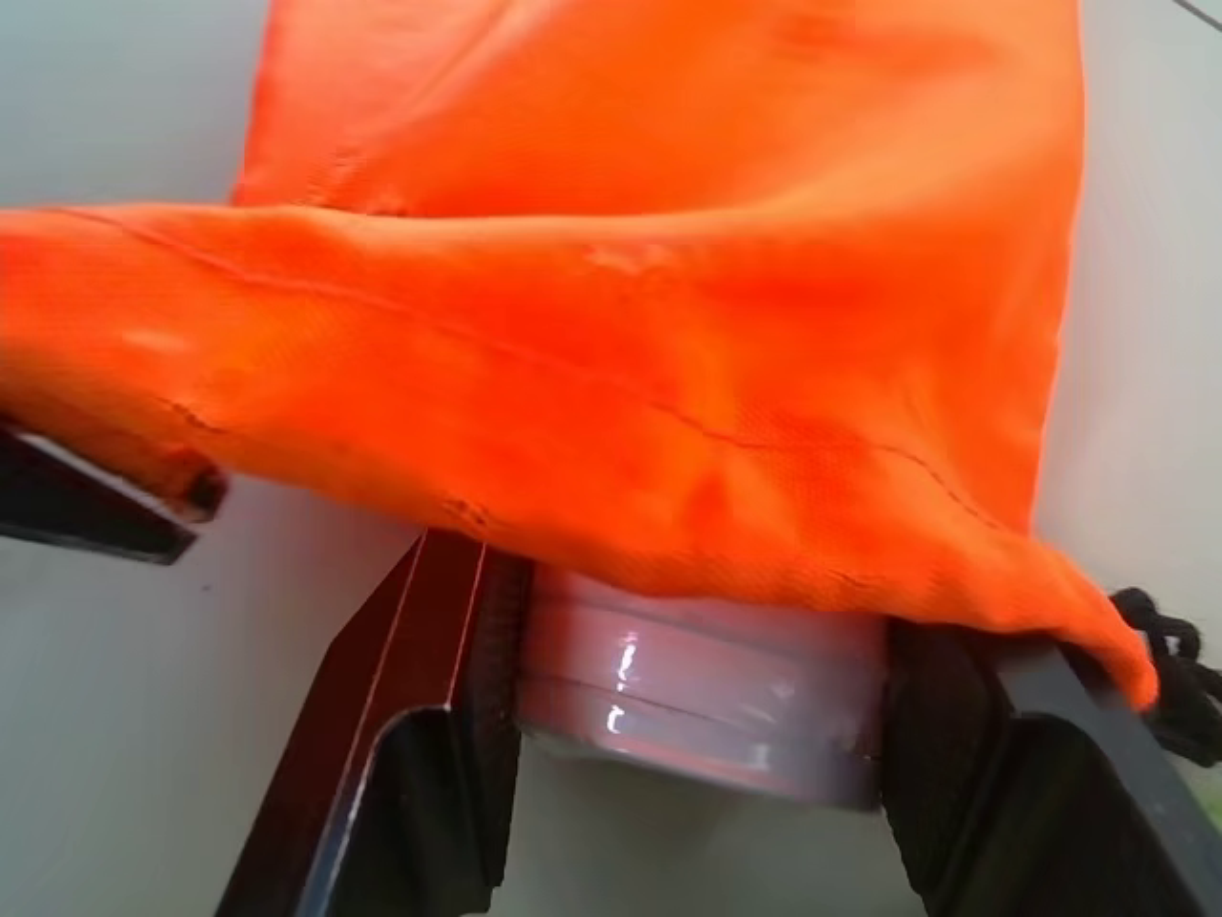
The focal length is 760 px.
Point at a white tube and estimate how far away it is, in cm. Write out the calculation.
Location: (703, 677)
Opposite edges: (523, 664), (879, 717)
Size in pixels = sqrt((879 - 523)^2 + (717 - 664)^2) = 360 px
Actual size ≈ 3.5 cm
Distance = focal length * actual size / size in pixels = 760 * 3.5 / 360 = 7.4 cm
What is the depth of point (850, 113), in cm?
9.7
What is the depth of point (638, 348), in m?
0.06
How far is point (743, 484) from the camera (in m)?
0.06
